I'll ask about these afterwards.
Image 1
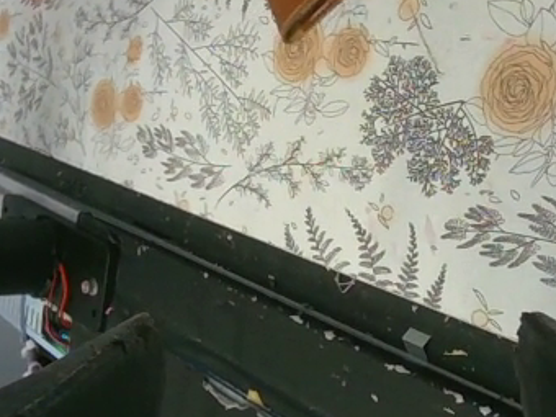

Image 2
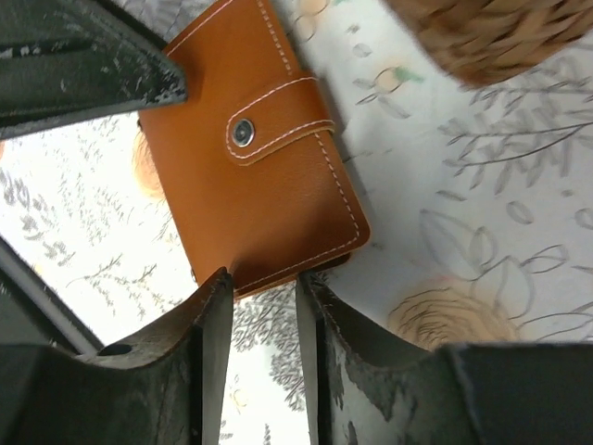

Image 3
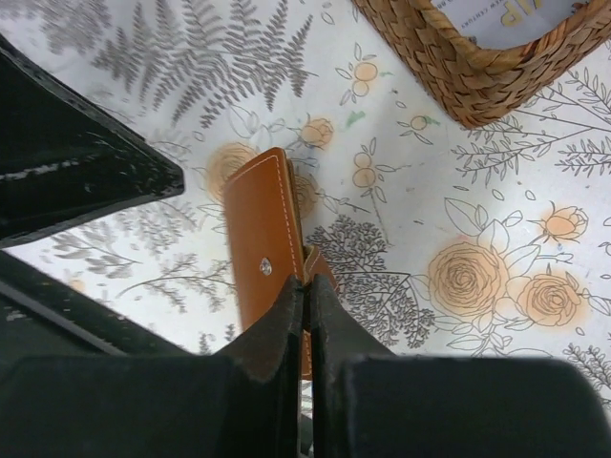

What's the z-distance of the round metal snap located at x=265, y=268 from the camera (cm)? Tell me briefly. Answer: It's 20 cm away.
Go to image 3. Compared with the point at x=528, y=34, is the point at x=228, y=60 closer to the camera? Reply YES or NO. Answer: NO
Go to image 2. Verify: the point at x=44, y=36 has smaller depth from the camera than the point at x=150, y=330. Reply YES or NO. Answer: NO
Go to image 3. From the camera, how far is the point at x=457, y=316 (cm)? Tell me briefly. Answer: Somewhere near 22 cm.
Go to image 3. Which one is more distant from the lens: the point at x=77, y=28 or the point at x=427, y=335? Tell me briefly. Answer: The point at x=77, y=28 is farther.
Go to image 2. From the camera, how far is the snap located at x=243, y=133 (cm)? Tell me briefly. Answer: The camera is 14 cm from the snap located at x=243, y=133.
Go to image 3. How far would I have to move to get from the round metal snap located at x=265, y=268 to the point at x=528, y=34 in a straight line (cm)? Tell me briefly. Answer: Just about 17 cm.
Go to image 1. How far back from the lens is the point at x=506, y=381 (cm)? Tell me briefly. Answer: I'd estimate 30 cm.
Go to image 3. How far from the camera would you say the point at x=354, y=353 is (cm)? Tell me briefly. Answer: Roughly 8 cm from the viewpoint.
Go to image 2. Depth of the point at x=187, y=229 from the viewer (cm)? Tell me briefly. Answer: Approximately 16 cm.
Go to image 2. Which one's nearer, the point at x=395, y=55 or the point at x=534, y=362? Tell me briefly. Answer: Going with the point at x=534, y=362.
